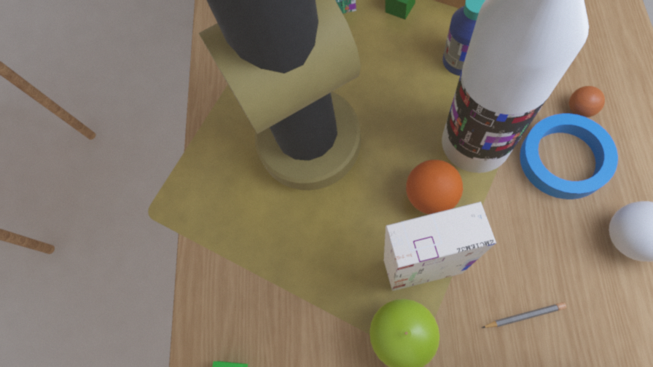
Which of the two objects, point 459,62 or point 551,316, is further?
point 459,62

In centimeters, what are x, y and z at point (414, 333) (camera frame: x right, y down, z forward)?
(8.9, 15.2, 45.9)

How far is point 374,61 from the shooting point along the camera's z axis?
2.147ft

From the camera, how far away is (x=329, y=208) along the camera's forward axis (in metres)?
0.59

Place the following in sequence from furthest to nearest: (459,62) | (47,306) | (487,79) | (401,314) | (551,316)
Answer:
(47,306)
(459,62)
(551,316)
(401,314)
(487,79)

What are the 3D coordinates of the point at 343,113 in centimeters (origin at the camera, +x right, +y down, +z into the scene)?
(2.2, -9.2, 59.1)

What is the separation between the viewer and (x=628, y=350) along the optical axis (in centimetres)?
49.4

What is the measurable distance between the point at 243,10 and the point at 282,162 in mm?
281

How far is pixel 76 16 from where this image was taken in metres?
1.67

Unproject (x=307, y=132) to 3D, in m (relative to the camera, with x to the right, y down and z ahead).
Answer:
(-0.021, -0.057, 0.505)

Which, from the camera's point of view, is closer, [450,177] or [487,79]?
[487,79]

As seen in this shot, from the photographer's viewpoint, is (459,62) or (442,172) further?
(459,62)

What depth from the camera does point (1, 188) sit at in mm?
1451

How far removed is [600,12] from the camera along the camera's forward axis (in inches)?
25.26

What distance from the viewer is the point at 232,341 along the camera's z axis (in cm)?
54.2

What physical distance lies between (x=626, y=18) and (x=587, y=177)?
9.95 inches

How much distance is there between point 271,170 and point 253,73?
20.9 centimetres

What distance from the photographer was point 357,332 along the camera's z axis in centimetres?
53.0

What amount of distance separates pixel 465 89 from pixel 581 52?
11.32 inches

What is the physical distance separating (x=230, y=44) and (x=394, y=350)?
13.08 inches

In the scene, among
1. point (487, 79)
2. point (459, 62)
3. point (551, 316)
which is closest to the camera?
point (487, 79)

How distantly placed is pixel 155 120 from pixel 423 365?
1265 millimetres

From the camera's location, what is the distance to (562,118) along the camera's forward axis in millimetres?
568
